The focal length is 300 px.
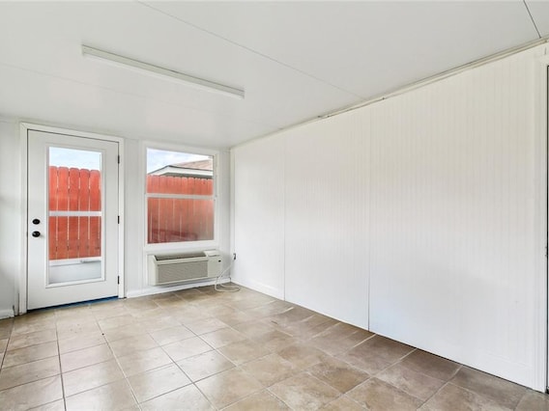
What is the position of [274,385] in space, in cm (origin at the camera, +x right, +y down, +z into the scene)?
(0, 125, 210)

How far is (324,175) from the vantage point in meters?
3.49

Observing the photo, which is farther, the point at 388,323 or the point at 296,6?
the point at 388,323

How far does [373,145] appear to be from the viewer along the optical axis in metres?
2.98

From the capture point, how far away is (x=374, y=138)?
2.97 meters

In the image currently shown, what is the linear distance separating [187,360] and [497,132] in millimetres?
2897

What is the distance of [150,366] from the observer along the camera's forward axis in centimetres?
231

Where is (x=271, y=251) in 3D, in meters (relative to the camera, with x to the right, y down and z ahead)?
(-0.05, 0.64, 4.24)

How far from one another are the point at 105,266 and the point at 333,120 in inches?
135

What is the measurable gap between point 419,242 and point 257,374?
171cm

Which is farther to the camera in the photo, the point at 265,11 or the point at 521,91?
the point at 521,91

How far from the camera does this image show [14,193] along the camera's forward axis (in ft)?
11.0

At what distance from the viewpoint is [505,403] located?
6.37 feet

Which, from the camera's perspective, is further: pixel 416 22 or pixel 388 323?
pixel 388 323

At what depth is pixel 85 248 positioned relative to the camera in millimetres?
3815

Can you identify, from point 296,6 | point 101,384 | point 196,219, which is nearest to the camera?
point 296,6

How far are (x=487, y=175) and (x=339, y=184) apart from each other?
134 cm

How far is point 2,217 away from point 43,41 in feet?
7.92

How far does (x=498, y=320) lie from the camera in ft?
7.31

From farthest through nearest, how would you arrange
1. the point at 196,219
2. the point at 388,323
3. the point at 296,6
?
the point at 196,219 > the point at 388,323 > the point at 296,6

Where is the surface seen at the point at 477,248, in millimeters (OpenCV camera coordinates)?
(1514, 321, 2325)

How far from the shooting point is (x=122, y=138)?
404cm

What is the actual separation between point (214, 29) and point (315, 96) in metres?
1.35
